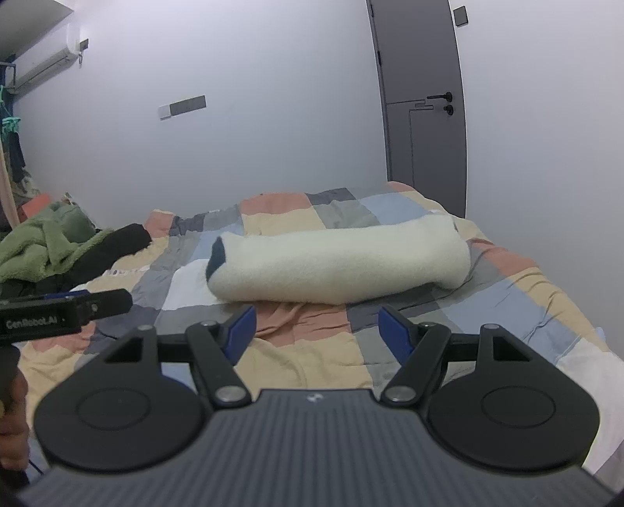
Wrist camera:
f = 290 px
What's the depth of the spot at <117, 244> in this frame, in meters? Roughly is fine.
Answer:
0.81 meters.
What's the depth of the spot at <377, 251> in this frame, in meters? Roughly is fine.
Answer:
0.46 meters.
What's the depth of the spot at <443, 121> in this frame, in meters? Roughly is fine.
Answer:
1.22 meters.
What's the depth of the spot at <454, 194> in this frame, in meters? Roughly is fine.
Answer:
1.27 meters.
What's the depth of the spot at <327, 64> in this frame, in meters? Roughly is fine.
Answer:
1.74 meters.
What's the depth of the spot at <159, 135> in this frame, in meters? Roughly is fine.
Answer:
1.74 meters.
